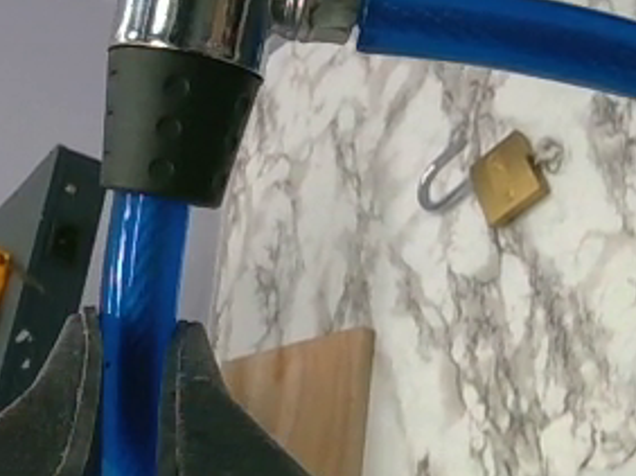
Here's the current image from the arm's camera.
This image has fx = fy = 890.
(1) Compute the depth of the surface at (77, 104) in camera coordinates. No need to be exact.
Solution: ~1007 mm.
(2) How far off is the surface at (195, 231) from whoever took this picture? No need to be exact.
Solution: ~1074 mm.
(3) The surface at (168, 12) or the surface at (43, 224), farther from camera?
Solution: The surface at (43, 224).
